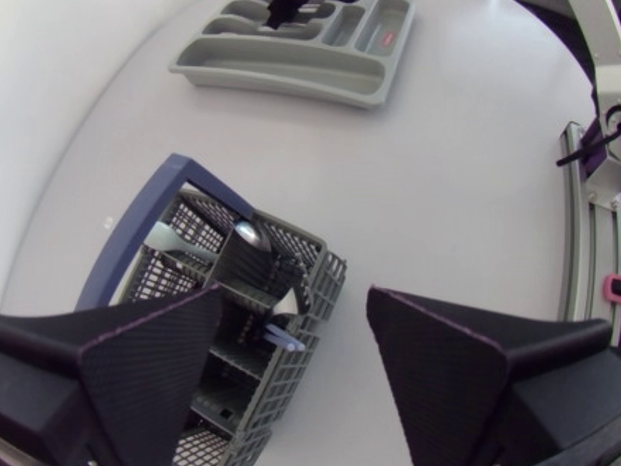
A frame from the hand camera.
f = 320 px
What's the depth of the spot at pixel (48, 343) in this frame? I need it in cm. 4.0 cm.
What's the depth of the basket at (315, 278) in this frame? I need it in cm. 22.1 cm.
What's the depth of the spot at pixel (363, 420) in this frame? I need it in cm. 27.9 cm.
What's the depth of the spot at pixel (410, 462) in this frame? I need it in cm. 25.3 cm.
